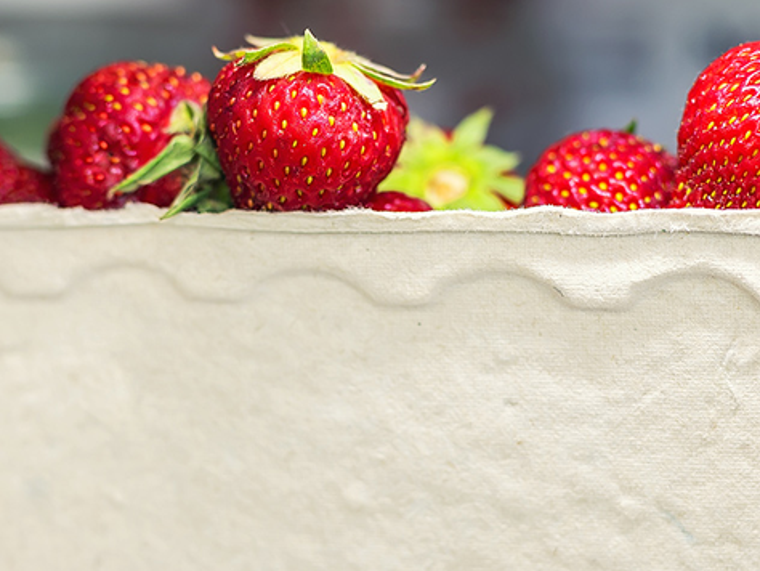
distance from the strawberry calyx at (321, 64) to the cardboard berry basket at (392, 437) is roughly 5.9 centimeters
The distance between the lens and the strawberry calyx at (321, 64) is 39.0 centimeters.
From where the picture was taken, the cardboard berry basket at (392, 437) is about 39.9 centimeters away.
